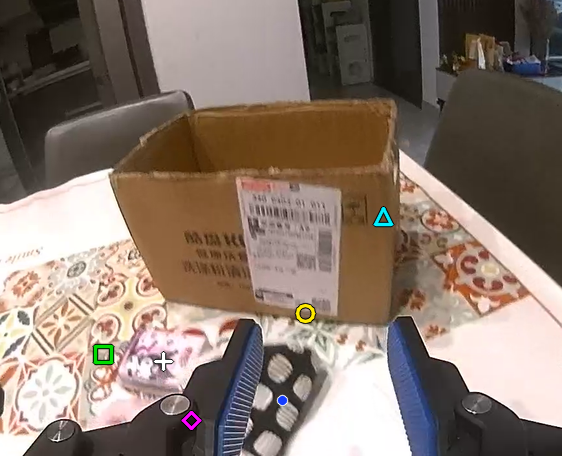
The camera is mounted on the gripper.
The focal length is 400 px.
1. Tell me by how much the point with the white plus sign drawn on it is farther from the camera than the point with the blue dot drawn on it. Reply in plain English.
The point with the white plus sign drawn on it is farther by 1.8 inches.
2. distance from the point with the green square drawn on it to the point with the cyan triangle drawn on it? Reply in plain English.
Around 11.4 inches.
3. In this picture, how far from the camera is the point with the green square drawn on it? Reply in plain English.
13.8 inches or so.
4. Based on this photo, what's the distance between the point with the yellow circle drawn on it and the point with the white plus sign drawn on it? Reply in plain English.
I get 5.1 inches.
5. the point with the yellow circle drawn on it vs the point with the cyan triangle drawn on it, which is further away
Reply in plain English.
The point with the yellow circle drawn on it sits farther back.
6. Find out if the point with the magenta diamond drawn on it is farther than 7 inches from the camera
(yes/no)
no
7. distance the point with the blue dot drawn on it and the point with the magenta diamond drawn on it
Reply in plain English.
Straight line: 7.7 inches.
